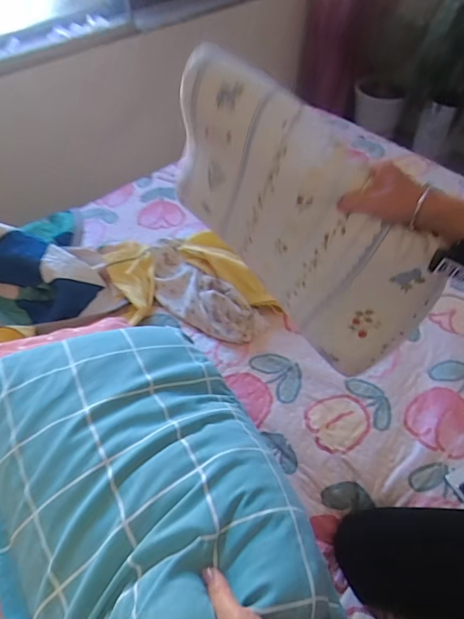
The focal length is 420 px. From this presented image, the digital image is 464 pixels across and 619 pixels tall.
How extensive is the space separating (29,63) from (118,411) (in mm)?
1560

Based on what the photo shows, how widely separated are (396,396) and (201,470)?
582mm

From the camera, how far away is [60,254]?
1.02 meters

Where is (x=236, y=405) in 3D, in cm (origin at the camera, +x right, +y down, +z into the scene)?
(0.7, 14.2, 61.8)

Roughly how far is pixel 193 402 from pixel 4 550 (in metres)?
0.27

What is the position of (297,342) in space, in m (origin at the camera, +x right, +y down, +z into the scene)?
(0.157, 0.078, 1.006)

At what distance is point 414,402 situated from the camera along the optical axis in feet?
2.94

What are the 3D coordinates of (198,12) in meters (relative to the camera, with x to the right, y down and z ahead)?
(-0.156, -1.402, 1.975)

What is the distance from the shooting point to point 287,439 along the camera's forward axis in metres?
0.85

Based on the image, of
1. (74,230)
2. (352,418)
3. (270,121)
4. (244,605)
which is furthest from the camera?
(74,230)

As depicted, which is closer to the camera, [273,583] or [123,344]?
[273,583]

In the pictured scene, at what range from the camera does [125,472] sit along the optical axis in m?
0.47

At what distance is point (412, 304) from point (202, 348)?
1.771 feet

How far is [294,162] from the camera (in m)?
0.53

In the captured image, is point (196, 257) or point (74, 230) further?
point (74, 230)

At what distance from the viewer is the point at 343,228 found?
526 mm

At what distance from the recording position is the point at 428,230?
50.2cm

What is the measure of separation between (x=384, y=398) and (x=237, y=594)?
621 mm

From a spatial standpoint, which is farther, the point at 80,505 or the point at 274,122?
the point at 274,122

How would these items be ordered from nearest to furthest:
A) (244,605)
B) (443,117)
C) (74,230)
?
(244,605), (74,230), (443,117)

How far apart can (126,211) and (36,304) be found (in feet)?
1.40

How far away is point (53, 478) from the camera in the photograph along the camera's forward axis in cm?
48.2

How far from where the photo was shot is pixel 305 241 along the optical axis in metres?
0.58
